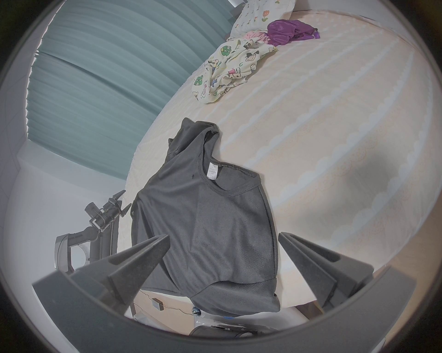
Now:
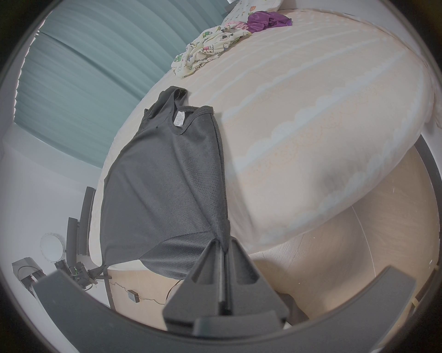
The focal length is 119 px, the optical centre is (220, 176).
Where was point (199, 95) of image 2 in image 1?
[236, 144]
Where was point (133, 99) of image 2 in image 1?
[146, 112]
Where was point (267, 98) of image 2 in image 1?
[326, 186]
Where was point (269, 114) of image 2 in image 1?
[327, 210]
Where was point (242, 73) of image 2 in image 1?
[290, 126]
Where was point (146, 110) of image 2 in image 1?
[170, 141]
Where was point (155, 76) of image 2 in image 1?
[167, 88]
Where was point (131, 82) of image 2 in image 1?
[144, 96]
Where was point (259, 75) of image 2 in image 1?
[313, 138]
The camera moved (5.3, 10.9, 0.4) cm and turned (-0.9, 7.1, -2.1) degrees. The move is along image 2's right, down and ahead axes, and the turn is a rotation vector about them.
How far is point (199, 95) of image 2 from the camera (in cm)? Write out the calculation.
In image 1: (236, 144)
Lens distortion: too large to triangulate
Estimated depth ~ 22.2 cm
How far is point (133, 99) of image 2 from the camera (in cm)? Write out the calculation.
In image 1: (146, 112)
Lens distortion: too large to triangulate
Estimated depth ~ 117.3 cm
